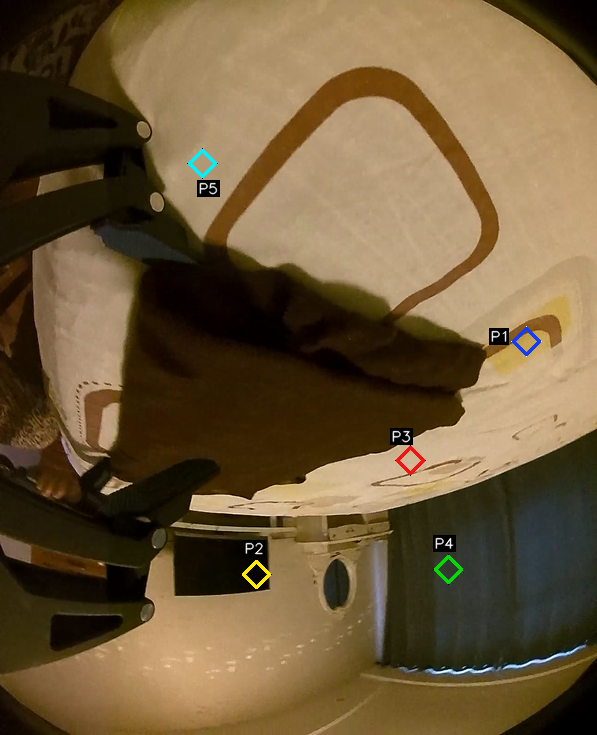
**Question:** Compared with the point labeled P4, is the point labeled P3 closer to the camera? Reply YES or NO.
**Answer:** YES

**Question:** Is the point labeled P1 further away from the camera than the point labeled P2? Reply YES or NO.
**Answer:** NO

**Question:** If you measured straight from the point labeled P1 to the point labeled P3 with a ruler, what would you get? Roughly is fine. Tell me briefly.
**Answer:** ~335 mm

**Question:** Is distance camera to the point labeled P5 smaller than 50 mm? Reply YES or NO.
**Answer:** NO

